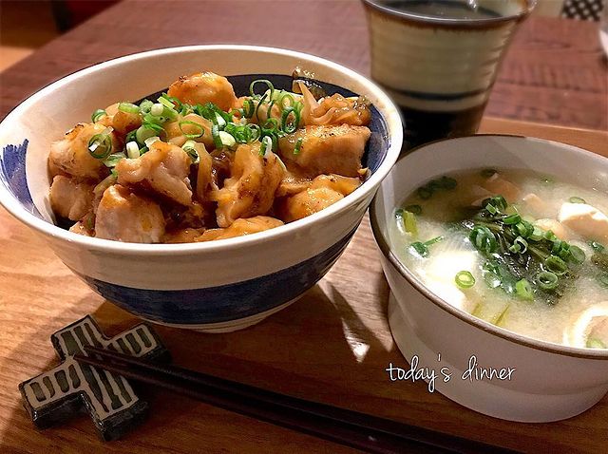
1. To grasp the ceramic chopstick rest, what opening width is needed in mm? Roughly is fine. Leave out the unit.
43
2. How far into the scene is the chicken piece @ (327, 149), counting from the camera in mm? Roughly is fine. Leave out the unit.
325
